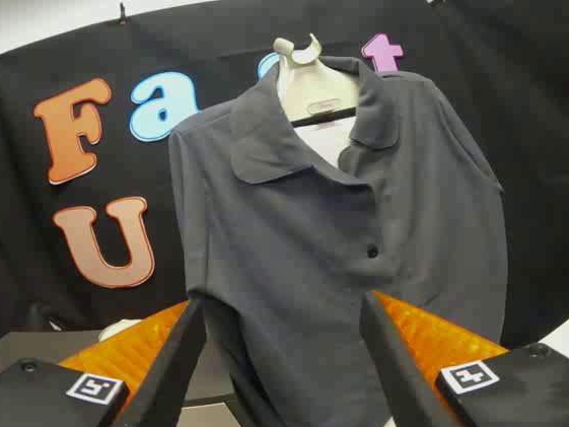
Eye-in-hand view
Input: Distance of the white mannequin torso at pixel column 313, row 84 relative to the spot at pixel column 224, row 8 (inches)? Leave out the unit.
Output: 38.5
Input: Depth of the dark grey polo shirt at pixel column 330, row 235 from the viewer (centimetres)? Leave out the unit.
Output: 41.7
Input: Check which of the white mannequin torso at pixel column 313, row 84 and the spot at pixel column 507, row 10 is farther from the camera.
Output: spot at pixel column 507, row 10
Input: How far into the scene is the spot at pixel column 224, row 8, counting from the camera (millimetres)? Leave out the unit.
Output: 1058
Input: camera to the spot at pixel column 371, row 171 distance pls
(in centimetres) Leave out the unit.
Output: 43.0
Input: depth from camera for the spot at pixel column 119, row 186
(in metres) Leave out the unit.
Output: 0.995
